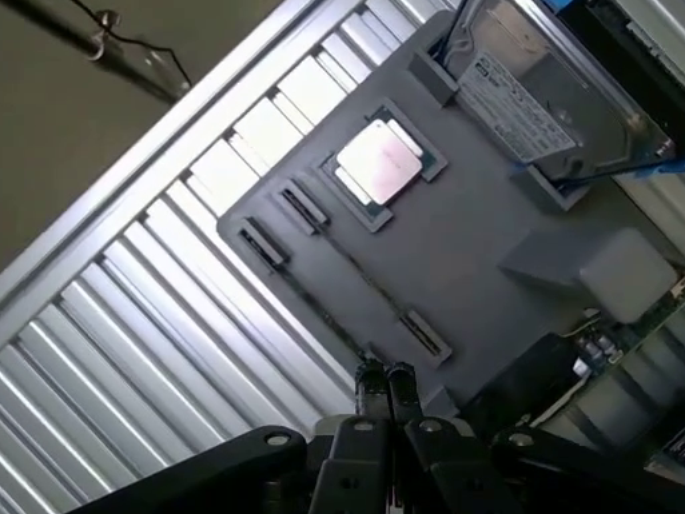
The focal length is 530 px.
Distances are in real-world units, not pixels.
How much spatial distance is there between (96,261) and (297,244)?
0.446ft

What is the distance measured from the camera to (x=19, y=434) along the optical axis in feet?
1.166

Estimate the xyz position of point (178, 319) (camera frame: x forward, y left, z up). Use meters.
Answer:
(0.348, 0.108, -0.041)

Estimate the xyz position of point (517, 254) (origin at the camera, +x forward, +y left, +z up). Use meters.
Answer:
(0.319, -0.106, 0.002)

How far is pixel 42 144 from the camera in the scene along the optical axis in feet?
3.924

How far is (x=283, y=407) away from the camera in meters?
0.347

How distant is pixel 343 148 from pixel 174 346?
0.170m

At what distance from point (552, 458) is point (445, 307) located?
0.785 feet

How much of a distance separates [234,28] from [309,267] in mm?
964

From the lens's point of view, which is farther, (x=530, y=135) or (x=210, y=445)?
(x=210, y=445)

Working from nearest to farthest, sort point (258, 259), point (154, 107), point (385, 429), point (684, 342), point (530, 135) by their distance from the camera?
point (385, 429), point (530, 135), point (258, 259), point (684, 342), point (154, 107)

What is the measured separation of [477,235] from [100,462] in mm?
290

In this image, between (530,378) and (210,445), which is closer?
(530,378)

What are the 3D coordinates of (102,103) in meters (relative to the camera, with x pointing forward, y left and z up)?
(1.183, 0.549, 0.351)

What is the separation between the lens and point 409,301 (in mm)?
337

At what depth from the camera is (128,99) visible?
117.8cm

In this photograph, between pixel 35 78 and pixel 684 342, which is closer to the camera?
pixel 684 342

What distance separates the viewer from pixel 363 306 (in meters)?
0.338

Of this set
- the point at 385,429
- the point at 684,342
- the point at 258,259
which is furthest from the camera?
the point at 684,342

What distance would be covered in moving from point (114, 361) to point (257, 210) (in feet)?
0.458

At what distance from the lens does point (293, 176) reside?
336 mm

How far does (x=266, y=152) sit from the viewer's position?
1.123 feet

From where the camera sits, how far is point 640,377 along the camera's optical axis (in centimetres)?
34.3
